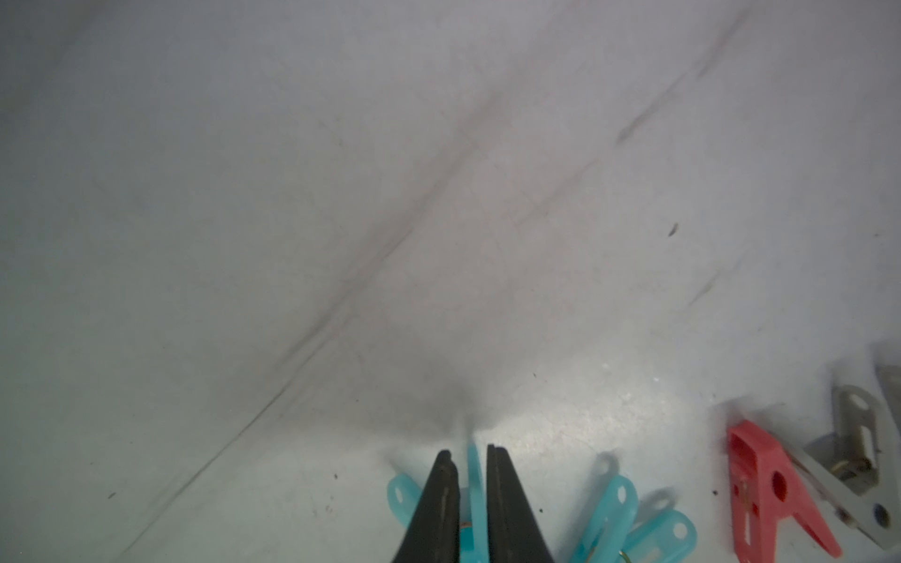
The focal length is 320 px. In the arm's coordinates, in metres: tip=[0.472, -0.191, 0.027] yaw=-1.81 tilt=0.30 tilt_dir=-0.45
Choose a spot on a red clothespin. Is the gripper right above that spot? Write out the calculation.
Red clothespin: pixel (771, 497)
Spot straight below the gripper: (463, 439)
Gap right in the image ≈ 0.096 m
Gap up in the image ≈ -0.015 m
Image right, in the arm's axes = (cos(yaw), sin(yaw)) = (cos(-1.81), sin(-1.81)) = (-0.237, -0.972)
Image up, in the arm's axes = (-sin(yaw), cos(yaw)) = (0.972, -0.237)
Move = gap right × image right + gap up × image up = 0.096 × (-0.237, -0.972) + (-0.015) × (0.972, -0.237) = (-0.037, -0.090) m
Goal = tip + move = (0.472, -0.191) + (-0.037, -0.090) = (0.435, -0.281) m
Distance to move = √((-0.037)² + (-0.090)²) = 0.097 m
Lined up (within 0.02 m)? 0.097 ≥ 0.02, so no
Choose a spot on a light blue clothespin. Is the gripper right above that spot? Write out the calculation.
Light blue clothespin: pixel (611, 521)
Spot straight below the gripper: (463, 439)
Gap right in the image ≈ 0.050 m
Gap up in the image ≈ -0.029 m
Image right, in the arm's axes = (cos(yaw), sin(yaw)) = (cos(-1.81), sin(-1.81)) = (-0.237, -0.972)
Image up, in the arm's axes = (-sin(yaw), cos(yaw)) = (0.972, -0.237)
Move = gap right × image right + gap up × image up = 0.050 × (-0.237, -0.972) + (-0.029) × (0.972, -0.237) = (-0.040, -0.042) m
Goal = tip + move = (0.472, -0.191) + (-0.040, -0.042) = (0.432, -0.233) m
Distance to move = √((-0.040)² + (-0.042)²) = 0.058 m
Lined up (within 0.02 m)? 0.058 ≥ 0.02, so no
